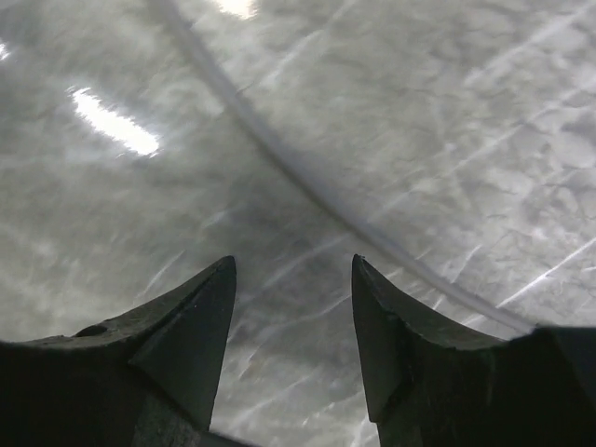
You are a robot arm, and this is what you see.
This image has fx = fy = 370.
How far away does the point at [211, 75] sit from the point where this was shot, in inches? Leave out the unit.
5

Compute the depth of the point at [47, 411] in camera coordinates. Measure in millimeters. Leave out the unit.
48

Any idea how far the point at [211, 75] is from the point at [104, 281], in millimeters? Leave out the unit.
91

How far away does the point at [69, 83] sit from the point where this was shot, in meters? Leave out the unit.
0.12

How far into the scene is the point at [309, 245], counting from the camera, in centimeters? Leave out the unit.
16

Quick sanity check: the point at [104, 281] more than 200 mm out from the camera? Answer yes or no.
No.

